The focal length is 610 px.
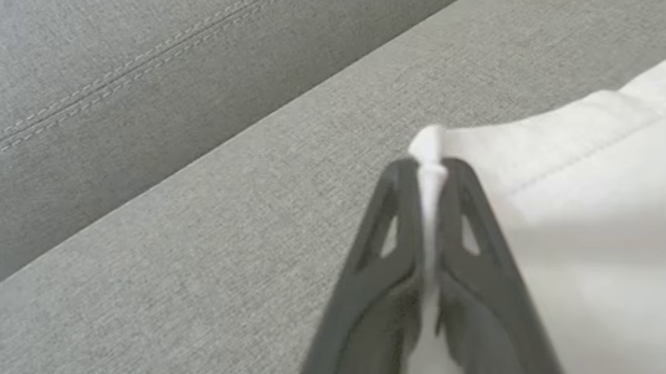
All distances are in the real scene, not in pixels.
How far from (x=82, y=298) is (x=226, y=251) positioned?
0.055 m

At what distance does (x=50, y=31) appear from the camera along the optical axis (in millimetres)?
367

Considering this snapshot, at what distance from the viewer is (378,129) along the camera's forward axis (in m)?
0.243

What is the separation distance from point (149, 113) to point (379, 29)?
0.509ft

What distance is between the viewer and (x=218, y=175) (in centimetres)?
26.2

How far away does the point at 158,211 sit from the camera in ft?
0.857

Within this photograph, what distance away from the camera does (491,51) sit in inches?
10.05

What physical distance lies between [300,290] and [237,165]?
3.01 inches

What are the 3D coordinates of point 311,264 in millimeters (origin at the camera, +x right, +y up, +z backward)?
(-6, -25, -210)

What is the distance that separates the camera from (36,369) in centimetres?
22.0

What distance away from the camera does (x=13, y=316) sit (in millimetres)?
243

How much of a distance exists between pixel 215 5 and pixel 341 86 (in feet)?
0.456

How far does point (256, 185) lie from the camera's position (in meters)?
0.246

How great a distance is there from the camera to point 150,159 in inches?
14.77

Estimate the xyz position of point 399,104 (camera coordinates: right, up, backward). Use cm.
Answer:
(2.8, 3.4, -24.9)

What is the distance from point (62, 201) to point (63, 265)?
122mm

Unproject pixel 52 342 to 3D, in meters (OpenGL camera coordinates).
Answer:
(-0.093, -0.052, -0.226)

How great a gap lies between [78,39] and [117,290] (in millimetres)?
191
